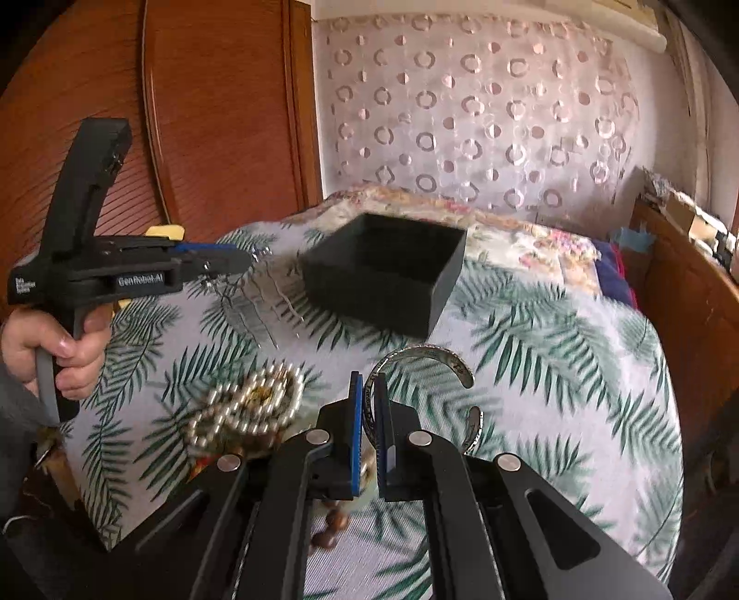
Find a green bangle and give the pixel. I don't see the green bangle anywhere in the frame.
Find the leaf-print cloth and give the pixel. (x=530, y=369)
